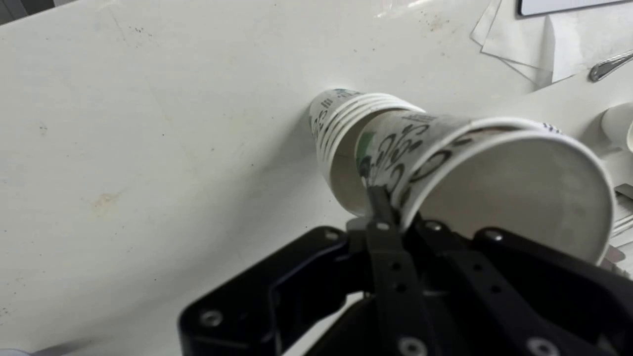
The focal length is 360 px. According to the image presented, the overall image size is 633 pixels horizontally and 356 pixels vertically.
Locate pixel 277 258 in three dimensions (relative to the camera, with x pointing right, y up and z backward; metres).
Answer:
(-0.013, -0.024, -0.112)

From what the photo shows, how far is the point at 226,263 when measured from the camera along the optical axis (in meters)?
0.43

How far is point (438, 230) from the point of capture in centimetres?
12.8

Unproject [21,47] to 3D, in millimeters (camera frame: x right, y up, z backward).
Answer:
(-251, 112, -306)

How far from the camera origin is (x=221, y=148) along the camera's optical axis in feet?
1.23

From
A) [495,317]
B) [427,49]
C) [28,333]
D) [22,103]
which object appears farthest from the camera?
[28,333]

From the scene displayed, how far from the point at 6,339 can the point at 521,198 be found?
1.775 ft

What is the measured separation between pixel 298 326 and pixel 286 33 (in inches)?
11.71

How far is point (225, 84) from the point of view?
1.152ft

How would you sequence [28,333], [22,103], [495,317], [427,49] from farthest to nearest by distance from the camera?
[28,333] → [427,49] → [22,103] → [495,317]

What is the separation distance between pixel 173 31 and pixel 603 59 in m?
0.48

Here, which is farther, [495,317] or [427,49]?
[427,49]

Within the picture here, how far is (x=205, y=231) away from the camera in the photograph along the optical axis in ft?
1.35

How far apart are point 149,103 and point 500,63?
1.230 ft

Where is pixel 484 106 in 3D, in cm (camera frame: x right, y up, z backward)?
(19.3, 8.7, -42.6)

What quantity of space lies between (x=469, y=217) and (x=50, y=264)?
0.42m

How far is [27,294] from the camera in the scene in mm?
397

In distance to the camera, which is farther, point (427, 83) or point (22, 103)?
point (427, 83)

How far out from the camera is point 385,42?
37.0 centimetres

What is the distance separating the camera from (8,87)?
0.32m

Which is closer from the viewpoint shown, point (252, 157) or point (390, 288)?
point (390, 288)

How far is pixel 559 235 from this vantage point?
0.18m

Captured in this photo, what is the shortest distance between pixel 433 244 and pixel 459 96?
33.9 cm
